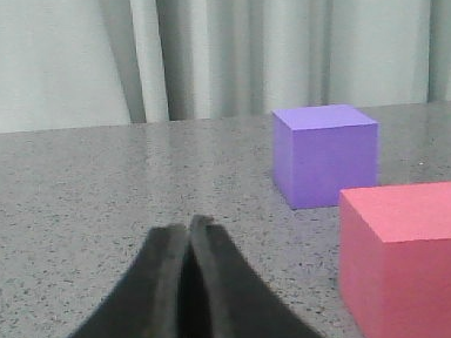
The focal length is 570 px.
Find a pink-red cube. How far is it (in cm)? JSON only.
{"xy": [431, 266], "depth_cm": 24.2}
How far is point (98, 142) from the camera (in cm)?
60.8
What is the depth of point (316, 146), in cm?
40.3
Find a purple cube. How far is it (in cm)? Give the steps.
Location: (323, 144)
Edge pixels: (274, 156), (376, 156)
Size in the image = 376 − 274 = 102 px
Actual size ≈ 7.6 cm
Distance = focal length × actual size / size in the image = 570 × 7.6 / 102 = 42.5 cm
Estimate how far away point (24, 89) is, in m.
0.66
